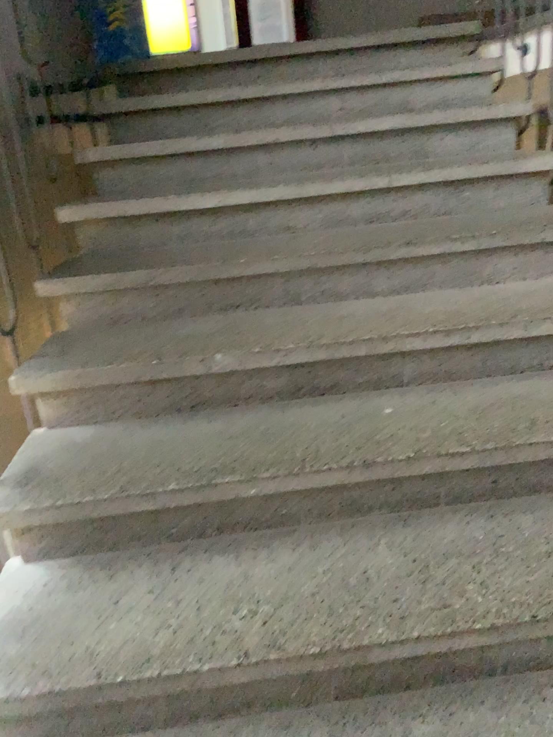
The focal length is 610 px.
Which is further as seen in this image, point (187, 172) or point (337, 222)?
point (187, 172)

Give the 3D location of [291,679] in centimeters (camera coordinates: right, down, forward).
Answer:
(3, 56, 109)

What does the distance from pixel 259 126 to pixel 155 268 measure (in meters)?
0.89

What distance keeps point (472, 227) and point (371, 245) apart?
35 cm

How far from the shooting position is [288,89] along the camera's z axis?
2461mm

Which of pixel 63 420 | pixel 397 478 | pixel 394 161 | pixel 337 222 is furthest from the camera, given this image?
pixel 394 161

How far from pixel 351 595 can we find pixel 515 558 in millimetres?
330

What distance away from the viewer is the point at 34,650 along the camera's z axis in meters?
1.09

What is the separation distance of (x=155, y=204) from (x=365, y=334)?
2.88 feet

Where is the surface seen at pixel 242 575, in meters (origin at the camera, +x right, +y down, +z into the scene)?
(-0.07, 0.42, 1.21)

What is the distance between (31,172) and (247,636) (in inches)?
88.2

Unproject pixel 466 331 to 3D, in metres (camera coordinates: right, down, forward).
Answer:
(0.48, -0.07, 1.53)

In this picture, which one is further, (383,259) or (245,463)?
(383,259)

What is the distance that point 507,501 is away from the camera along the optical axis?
4.43 ft

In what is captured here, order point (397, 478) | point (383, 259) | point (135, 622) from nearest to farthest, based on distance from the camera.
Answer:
point (135, 622) → point (397, 478) → point (383, 259)

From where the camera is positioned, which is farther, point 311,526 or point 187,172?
point 187,172

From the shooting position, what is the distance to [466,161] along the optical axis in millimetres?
2066

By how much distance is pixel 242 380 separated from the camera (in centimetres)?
154

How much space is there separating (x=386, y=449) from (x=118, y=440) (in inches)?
24.6

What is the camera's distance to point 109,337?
1.67m

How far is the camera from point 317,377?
1.54 m

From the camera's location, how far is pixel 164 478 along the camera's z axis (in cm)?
128

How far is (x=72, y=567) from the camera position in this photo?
130 centimetres
